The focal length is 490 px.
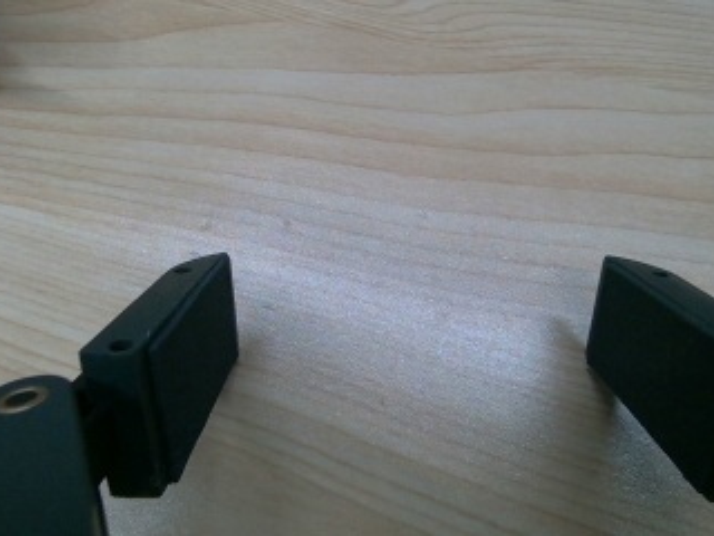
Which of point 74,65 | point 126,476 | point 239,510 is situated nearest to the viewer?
point 126,476

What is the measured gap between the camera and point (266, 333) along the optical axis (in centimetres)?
10.4

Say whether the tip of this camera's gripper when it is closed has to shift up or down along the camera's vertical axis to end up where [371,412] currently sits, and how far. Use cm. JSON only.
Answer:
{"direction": "down", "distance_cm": 2.2}

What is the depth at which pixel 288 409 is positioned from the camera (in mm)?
96

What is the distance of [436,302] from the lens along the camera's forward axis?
4.16 inches

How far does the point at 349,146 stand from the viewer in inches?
5.02

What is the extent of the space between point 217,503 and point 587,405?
0.073 m

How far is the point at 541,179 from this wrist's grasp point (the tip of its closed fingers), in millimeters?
45

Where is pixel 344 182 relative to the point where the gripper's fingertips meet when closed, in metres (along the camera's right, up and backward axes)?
(-0.015, 0.028, -0.010)

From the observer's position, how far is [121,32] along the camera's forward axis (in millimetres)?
152

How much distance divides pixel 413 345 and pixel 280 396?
2.9cm

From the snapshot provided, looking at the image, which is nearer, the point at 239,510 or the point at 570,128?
the point at 239,510

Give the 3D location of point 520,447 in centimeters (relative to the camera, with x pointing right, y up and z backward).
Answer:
(3.1, -3.4, -9.0)

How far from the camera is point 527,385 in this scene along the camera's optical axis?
0.096m

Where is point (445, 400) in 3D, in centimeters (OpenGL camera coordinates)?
(1.7, -2.6, -9.5)

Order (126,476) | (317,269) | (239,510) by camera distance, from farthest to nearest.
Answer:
(317,269) → (239,510) → (126,476)

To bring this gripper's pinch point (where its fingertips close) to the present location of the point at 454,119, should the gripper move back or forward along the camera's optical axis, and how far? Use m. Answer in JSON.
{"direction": "forward", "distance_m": 0.019}

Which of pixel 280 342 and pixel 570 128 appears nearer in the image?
pixel 280 342

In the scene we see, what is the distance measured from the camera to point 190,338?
70mm

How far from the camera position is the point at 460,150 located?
12.6 cm

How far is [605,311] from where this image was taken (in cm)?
8.3

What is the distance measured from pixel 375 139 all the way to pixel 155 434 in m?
0.092

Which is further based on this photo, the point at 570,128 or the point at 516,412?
the point at 570,128

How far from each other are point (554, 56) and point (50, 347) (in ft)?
0.499

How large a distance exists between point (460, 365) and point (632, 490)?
38 millimetres

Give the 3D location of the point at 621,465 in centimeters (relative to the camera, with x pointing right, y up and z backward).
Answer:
(4.9, -3.7, -8.8)

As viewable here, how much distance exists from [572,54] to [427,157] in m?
0.061
